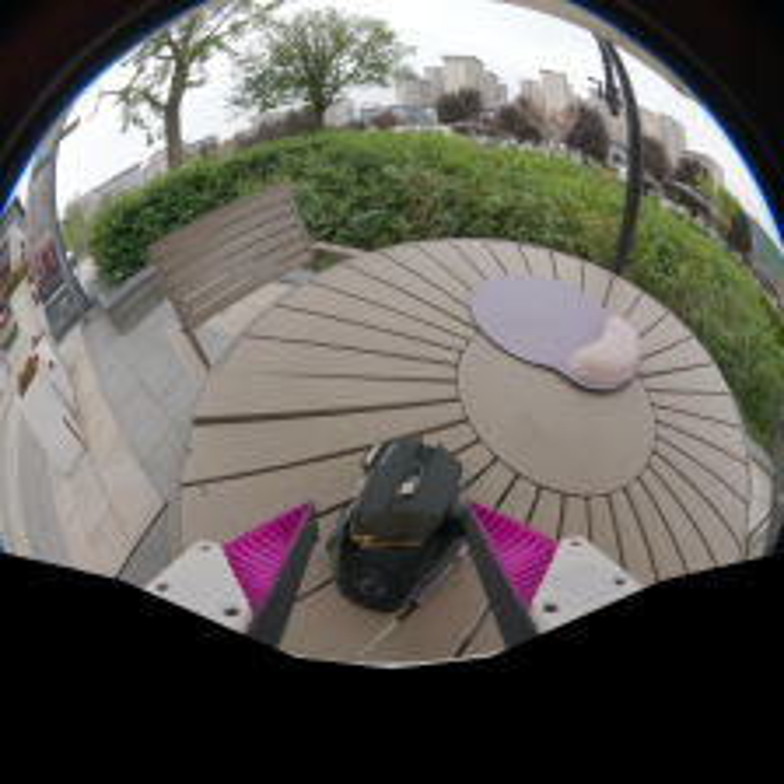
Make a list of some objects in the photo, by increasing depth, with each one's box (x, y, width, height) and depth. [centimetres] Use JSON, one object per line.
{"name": "purple mouse pad", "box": [472, 273, 168, 115], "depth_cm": 35.9}
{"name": "brown wooden chair", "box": [147, 186, 213, 182], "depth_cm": 70.7}

